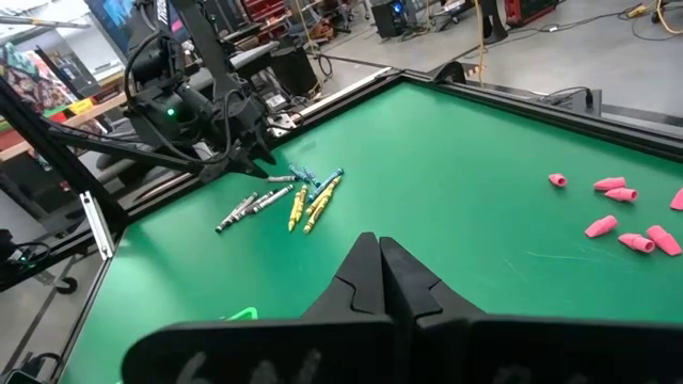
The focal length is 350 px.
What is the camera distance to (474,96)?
2.020 feet

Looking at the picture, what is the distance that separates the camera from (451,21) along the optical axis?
4.426 m

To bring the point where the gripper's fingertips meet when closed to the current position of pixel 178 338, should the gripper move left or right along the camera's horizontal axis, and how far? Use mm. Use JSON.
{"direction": "left", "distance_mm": 28}

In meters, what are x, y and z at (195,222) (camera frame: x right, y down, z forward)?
(-0.283, 0.052, 0.650)

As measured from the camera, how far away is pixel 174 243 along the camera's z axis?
61.3cm

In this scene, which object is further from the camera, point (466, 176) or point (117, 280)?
point (117, 280)

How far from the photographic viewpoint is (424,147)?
557 mm

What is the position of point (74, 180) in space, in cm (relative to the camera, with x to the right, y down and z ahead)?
(-54.5, -2.8, 68.7)

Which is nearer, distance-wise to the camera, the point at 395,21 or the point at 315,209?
the point at 315,209

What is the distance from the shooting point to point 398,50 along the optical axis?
4227 millimetres

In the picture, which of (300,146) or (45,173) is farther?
(45,173)

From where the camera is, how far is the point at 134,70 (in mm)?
522

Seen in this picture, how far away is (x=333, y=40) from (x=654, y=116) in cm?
469.0

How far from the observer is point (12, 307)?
8.882 feet

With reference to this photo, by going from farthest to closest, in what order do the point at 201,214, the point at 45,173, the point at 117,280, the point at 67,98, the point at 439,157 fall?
the point at 67,98
the point at 45,173
the point at 201,214
the point at 117,280
the point at 439,157

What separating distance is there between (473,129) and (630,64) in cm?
246.6

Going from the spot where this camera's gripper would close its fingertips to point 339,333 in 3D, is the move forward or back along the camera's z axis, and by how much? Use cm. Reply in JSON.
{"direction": "back", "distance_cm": 7.1}

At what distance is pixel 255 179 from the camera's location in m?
0.709

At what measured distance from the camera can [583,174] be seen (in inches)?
14.86

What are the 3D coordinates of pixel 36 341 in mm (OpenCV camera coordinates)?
(-1977, 938, 2197)

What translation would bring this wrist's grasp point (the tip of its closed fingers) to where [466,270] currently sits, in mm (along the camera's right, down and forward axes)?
(105, 54, 224)

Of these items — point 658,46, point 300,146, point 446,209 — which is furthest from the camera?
point 658,46

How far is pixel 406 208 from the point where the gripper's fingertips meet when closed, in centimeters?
34.4

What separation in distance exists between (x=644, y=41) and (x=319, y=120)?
109.77 inches

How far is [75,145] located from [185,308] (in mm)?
485

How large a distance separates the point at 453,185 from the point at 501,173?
59 mm

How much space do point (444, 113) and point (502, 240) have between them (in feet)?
1.111
